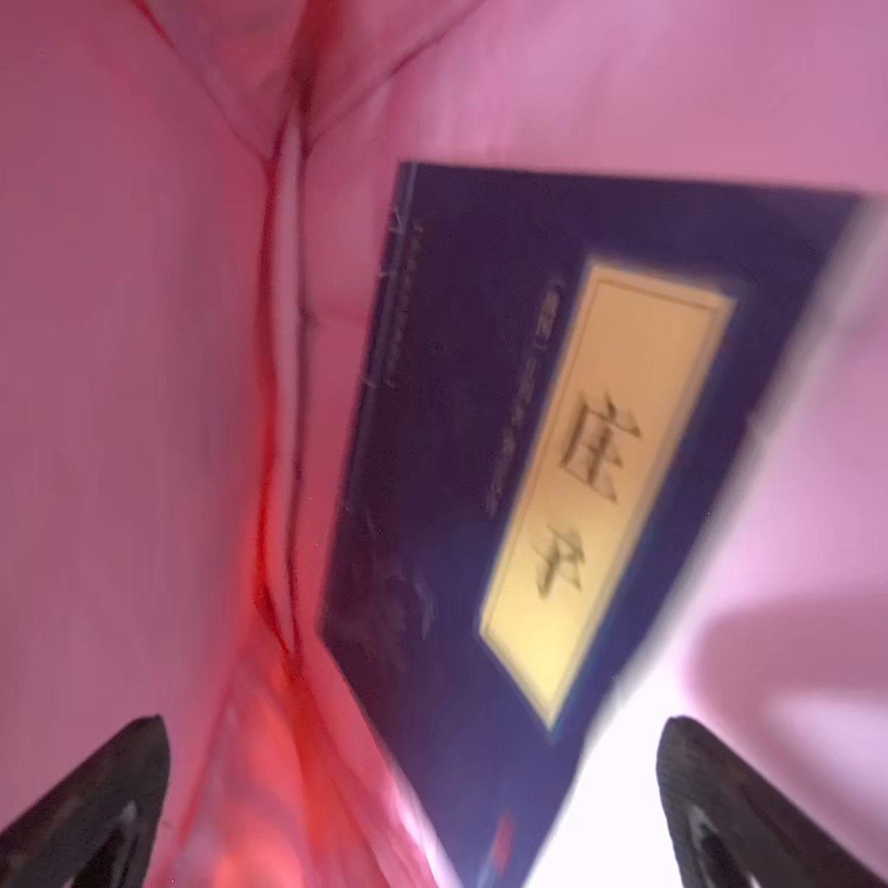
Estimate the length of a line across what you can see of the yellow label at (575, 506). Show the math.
Actual span ≈ 8.6 cm
Opposite edges: (510, 672), (665, 278)
Span in pixels = √((665 - 510)² + (672 - 278)²) = 423 px
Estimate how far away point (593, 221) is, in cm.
9.4
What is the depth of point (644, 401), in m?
0.089
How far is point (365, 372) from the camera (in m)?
0.171
